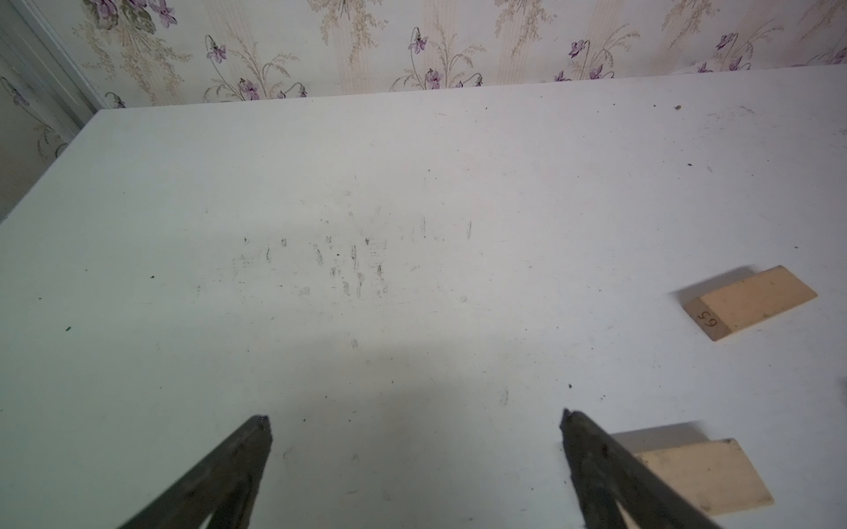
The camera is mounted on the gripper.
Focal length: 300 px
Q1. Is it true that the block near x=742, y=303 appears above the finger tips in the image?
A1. Yes.

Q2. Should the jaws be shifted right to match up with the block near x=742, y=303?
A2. Yes.

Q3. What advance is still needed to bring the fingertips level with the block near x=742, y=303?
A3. 9.1 centimetres.

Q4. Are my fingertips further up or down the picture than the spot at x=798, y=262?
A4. Down.

